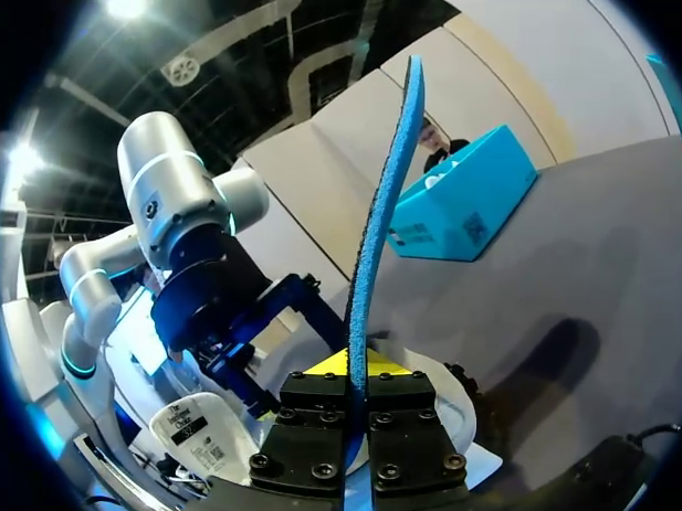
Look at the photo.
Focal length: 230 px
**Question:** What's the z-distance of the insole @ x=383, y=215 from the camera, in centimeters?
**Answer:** 8.9

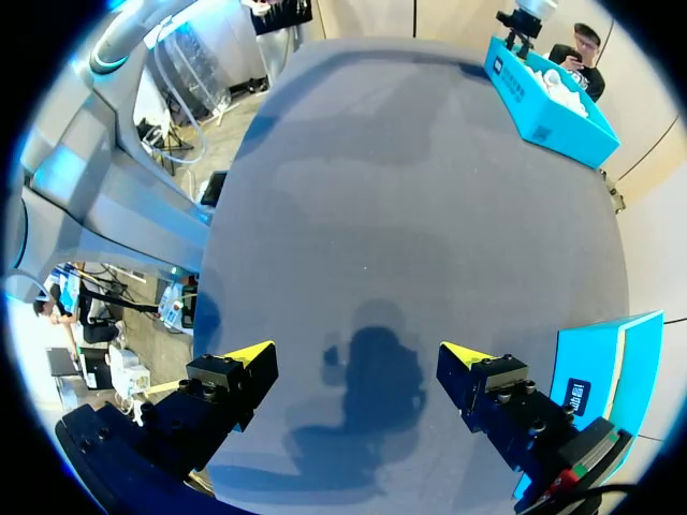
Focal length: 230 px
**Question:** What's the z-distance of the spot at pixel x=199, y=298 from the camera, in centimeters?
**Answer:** 33.6

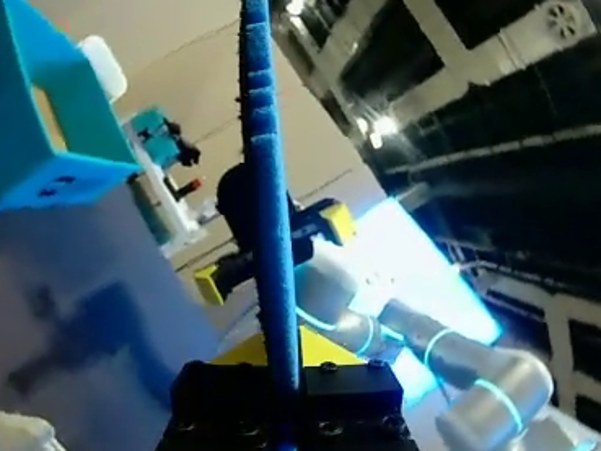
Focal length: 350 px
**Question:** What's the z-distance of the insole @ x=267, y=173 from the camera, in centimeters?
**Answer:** 7.0

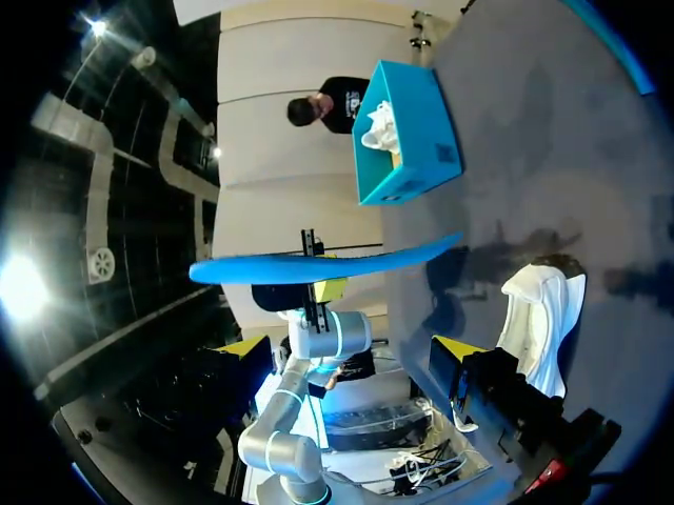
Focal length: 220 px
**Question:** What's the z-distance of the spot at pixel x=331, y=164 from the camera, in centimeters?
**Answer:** 181.3

